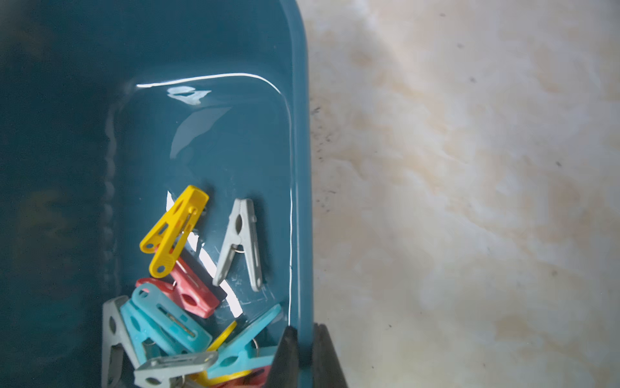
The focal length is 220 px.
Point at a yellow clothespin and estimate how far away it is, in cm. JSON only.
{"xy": [175, 224], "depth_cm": 13.5}
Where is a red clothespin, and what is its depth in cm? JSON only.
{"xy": [188, 293], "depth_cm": 13.9}
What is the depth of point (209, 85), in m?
0.14
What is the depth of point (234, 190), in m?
0.14
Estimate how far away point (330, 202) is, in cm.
14.8
